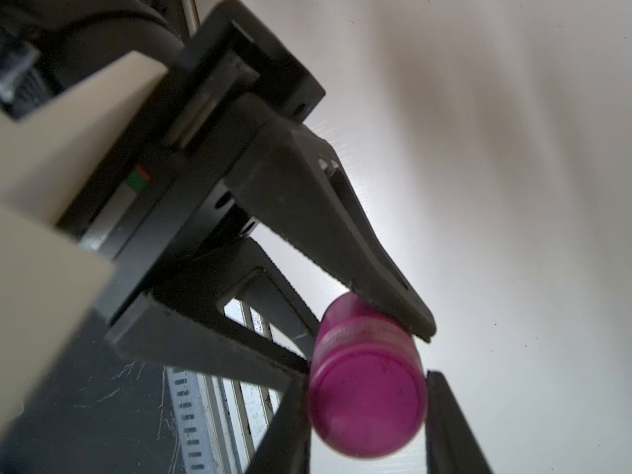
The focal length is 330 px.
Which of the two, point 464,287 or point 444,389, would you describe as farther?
point 464,287

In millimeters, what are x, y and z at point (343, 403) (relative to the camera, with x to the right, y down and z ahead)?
(8, 40, 89)

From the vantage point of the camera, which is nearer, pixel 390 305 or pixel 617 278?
pixel 390 305

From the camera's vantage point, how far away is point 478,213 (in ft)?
0.755

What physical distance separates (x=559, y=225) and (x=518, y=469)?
0.538 feet

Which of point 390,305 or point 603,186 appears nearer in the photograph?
point 390,305

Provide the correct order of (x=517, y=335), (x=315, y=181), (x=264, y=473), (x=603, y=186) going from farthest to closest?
(x=517, y=335)
(x=603, y=186)
(x=315, y=181)
(x=264, y=473)

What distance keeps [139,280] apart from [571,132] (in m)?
0.255

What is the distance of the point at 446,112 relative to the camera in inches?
9.27

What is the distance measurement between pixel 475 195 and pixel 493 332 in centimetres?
9.3

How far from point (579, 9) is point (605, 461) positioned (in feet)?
0.928

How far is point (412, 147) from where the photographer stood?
0.817ft

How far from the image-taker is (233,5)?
0.094 m

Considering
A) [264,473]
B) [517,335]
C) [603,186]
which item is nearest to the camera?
[264,473]

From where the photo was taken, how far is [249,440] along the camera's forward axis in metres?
0.334

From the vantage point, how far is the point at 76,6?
0.113m

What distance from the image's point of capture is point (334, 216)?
3.83 inches

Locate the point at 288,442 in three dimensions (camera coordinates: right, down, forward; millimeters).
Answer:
(-5, 41, 77)

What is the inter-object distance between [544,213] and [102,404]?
18.91 inches

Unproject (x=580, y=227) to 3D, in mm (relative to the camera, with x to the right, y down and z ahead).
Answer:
(179, -6, 202)

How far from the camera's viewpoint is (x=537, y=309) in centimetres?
21.7

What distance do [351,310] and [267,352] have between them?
0.033 m

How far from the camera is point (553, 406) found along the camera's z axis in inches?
8.57
